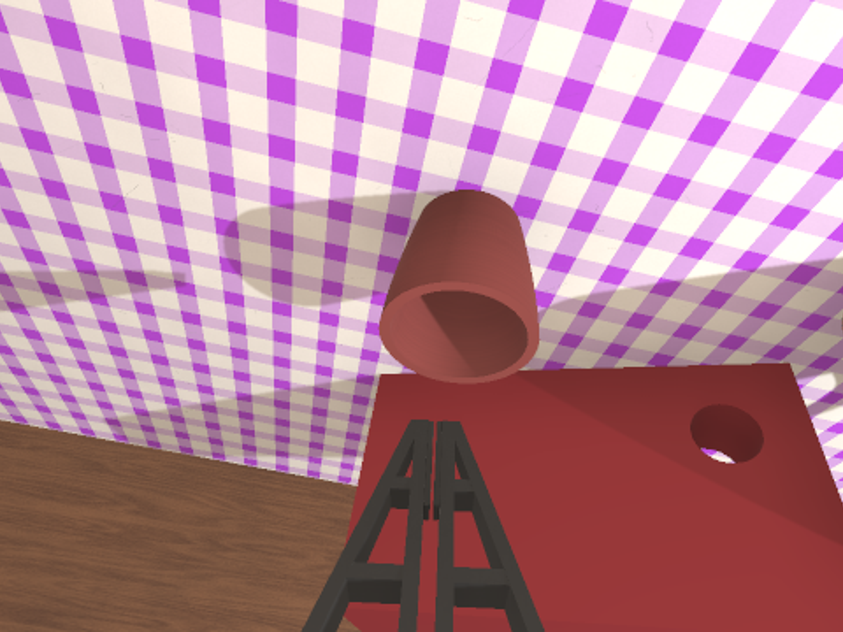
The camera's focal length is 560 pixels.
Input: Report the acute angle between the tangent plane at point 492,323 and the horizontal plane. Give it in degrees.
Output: 84
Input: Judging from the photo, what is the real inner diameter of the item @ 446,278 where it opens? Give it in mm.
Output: 43
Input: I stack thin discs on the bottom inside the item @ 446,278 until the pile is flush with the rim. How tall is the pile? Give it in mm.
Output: 46
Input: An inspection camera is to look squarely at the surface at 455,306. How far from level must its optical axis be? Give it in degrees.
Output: 8
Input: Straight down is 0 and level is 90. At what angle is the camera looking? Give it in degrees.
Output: 50
